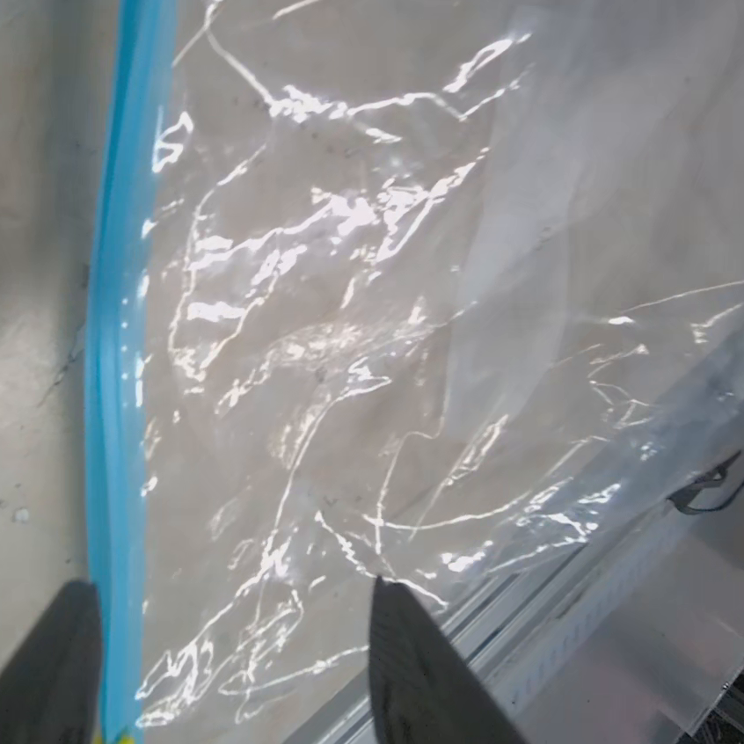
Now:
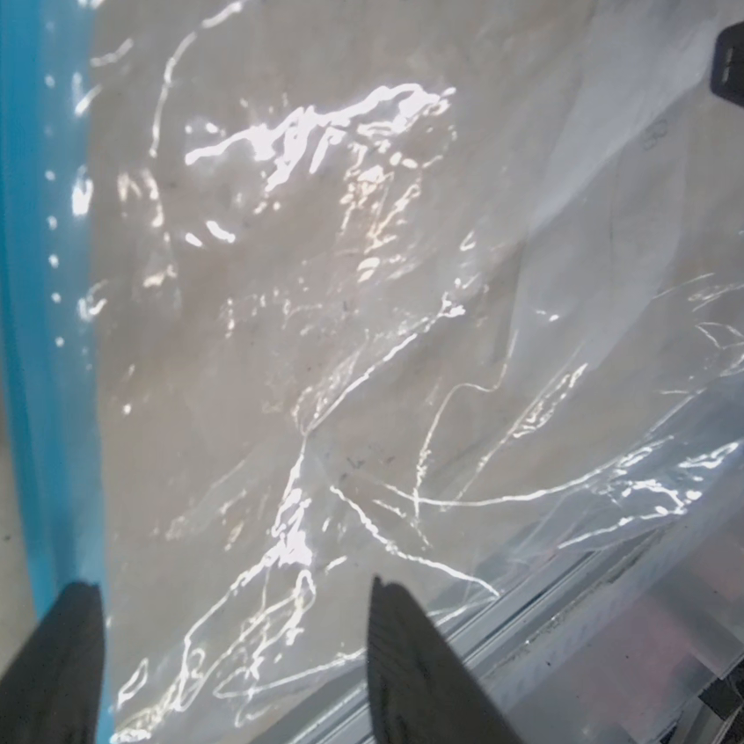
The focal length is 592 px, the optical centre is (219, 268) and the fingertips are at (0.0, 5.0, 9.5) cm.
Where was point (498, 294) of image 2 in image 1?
[435, 360]
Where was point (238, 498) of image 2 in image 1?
[239, 524]
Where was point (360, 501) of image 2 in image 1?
[336, 529]
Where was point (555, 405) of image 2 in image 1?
[484, 450]
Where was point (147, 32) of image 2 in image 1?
[188, 190]
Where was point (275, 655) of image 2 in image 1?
[267, 662]
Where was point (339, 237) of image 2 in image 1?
[310, 318]
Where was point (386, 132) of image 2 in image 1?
[341, 243]
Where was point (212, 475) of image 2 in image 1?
[219, 504]
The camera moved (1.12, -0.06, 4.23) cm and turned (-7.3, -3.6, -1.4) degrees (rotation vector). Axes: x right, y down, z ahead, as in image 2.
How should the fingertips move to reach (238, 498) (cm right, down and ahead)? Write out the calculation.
Match in image 1: (239, 524)
Lens distortion: small, but non-square pixels can throw off triangulation
Depth ≈ 13.9 cm
Right of the camera ≈ 0.4 cm
Down from the camera ≈ 5.0 cm
Offset = (right, down, depth) - fingertips = (0.4, 5.0, 13.9) - (0.0, 5.0, 9.5) = (0.4, 0.0, 4.4) cm
Would closing now pinch that exact spot? no
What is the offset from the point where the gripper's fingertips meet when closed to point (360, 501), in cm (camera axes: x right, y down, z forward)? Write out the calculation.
Match in image 1: (336, 529)
Lens distortion: small, but non-square pixels can throw off triangulation
Depth ≈ 16.2 cm
Right of the camera ≈ 3.8 cm
Down from the camera ≈ 5.9 cm
Offset = (right, down, depth) - fingertips = (3.8, 5.9, 16.2) - (0.0, 5.0, 9.5) = (3.8, 0.9, 6.7) cm
Would closing now pinch that exact spot? no
